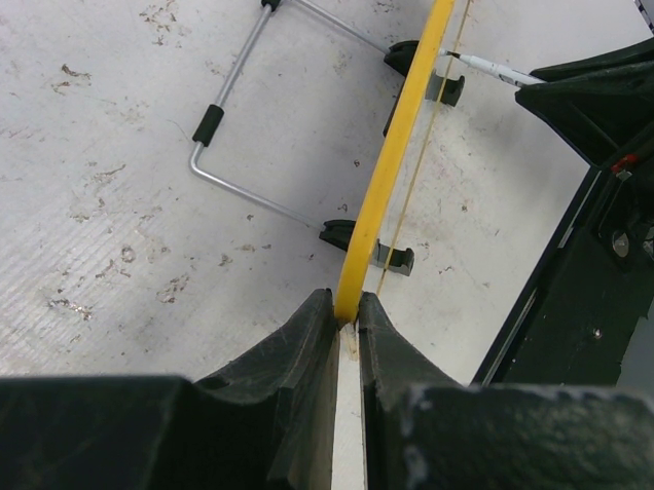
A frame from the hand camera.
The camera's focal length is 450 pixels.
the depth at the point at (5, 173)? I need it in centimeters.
24.8 cm.
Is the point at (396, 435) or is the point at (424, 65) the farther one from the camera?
The point at (424, 65).
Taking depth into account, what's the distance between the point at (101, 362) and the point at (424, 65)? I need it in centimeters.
23.2 cm.
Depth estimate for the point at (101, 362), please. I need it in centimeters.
25.4 cm.
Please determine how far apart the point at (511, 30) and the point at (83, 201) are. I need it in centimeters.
41.6 cm.
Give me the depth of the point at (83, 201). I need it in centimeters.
26.1 cm.
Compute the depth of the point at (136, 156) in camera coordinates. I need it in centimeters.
27.6 cm.
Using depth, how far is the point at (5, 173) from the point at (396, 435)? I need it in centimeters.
28.3 cm.
